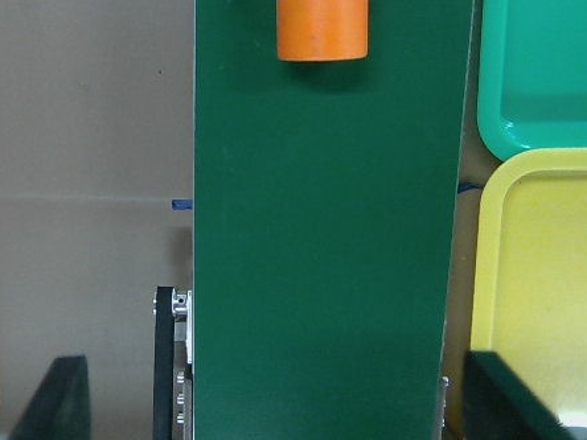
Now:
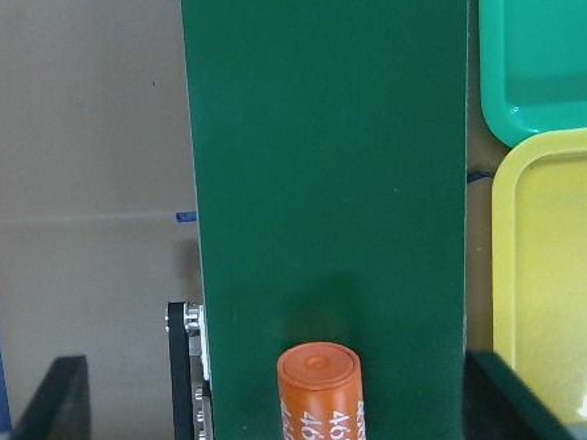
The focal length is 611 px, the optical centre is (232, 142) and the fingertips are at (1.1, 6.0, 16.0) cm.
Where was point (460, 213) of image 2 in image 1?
[448, 220]
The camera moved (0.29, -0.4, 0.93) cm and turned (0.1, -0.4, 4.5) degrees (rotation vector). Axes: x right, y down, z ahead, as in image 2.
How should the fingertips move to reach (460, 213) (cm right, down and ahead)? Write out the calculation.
In image 1: (448, 220)
Lens distortion: small
Without the rotation = (448, 220) rotated by (-0.1, 0.4, -4.5) degrees = (458, 204)
Disparity in y = 204 - 213 = -9 px, too small to triangulate
Depth by eye: about 33.6 cm
Right of the camera = (x - centre x) * depth / focal length = (460 - 232) * 33.6 / 611 = 12.5 cm
Down from the camera = (y - centre y) * depth / focal length = (213 - 142) * 33.6 / 611 = 3.9 cm
Offset = (right, down, depth) - fingertips = (12.5, 3.9, 33.6) - (1.1, 6.0, 16.0) = (11.4, -2.1, 17.6) cm
Between the fingers? no
